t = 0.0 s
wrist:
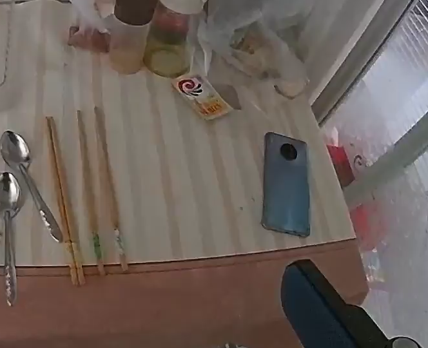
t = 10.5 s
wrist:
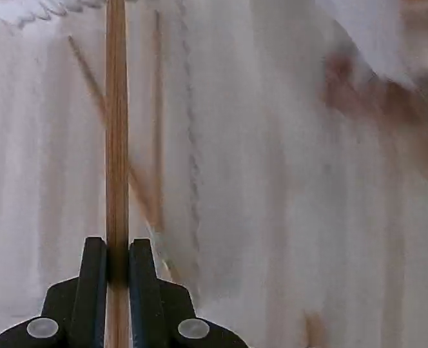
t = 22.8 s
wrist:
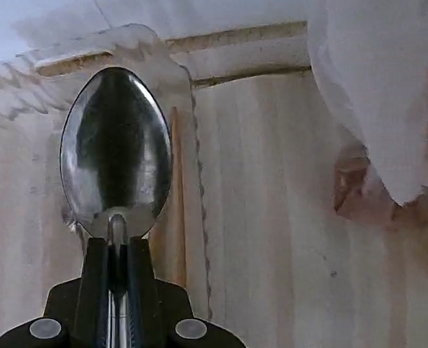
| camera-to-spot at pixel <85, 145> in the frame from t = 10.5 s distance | 30.5 centimeters |
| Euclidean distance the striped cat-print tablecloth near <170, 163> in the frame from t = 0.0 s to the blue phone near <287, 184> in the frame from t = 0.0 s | 16.2 centimeters |
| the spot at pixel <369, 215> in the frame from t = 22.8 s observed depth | 27.4 centimeters |
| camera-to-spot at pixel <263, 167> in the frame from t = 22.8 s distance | 30.0 centimeters |
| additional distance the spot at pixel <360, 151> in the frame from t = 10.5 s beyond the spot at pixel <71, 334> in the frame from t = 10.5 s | 19.9 centimeters |
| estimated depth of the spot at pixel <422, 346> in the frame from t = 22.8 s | 24.1 centimeters |
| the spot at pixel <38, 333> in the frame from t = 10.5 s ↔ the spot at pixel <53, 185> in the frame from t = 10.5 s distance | 25.2 centimeters |
